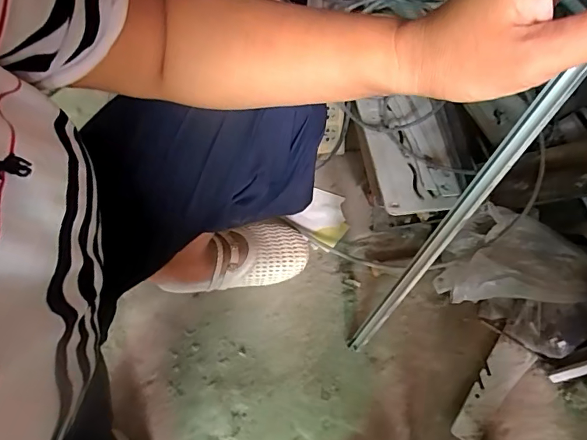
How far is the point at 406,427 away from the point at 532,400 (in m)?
0.175

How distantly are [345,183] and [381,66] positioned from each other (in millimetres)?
550

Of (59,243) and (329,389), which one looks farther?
(329,389)

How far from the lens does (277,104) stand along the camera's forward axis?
0.313 meters

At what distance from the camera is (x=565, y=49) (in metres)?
0.183

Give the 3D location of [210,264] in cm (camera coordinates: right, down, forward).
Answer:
(-12.0, 6.4, 65.0)

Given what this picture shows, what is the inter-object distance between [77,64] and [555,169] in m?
0.610

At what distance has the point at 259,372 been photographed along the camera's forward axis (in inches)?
25.73

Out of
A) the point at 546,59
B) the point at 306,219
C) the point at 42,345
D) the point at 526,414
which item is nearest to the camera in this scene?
the point at 546,59

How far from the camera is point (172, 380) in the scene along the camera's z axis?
67.0 cm

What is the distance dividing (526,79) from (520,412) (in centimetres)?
53.6

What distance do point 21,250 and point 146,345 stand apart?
0.502 metres

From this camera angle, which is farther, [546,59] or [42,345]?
[42,345]

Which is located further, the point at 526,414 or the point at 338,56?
the point at 526,414

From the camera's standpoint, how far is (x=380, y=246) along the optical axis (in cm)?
73.3

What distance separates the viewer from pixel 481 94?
0.214 m

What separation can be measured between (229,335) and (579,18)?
611mm

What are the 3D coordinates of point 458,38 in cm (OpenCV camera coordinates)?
(7.9, -8.7, 20.2)

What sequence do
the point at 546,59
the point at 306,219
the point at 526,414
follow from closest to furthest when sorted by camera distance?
the point at 546,59
the point at 526,414
the point at 306,219

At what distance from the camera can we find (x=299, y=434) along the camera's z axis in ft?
1.987

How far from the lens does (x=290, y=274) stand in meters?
0.701

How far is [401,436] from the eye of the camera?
1.937 ft

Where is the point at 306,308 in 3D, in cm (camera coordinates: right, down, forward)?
(2.2, 13.7, 69.5)
